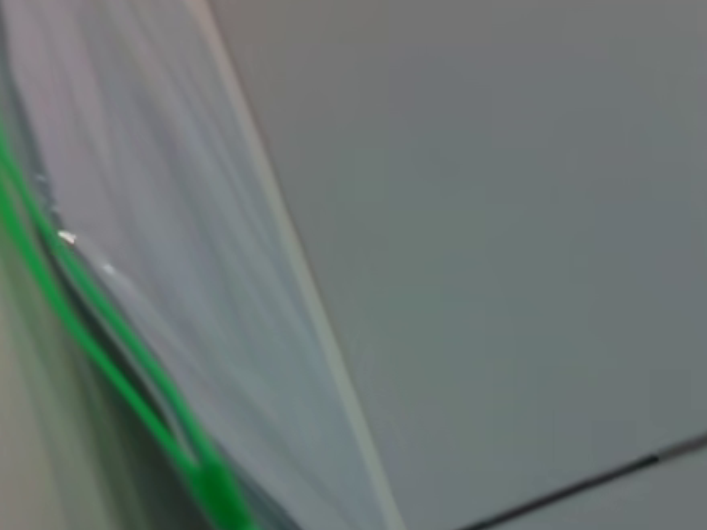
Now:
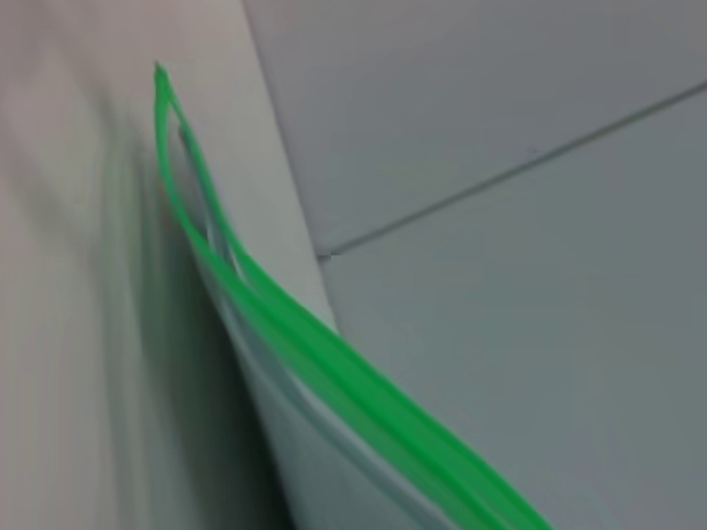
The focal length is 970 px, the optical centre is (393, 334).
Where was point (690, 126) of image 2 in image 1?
out of view
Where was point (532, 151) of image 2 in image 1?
out of view
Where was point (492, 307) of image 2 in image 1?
out of view
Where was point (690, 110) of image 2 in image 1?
out of view
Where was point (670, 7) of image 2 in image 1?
out of view
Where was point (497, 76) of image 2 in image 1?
out of view
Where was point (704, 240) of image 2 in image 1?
out of view
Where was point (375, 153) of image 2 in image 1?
out of view
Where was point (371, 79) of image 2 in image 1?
out of view
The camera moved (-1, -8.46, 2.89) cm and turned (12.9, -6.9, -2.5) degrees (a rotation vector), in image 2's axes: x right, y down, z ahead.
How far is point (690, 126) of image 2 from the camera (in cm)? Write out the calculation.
Match in image 1: out of view, so can't triangulate
Estimated depth ≈ 57.3 cm
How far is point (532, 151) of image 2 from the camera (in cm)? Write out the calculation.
Match in image 1: out of view, so can't triangulate
Estimated depth ≈ 60.0 cm
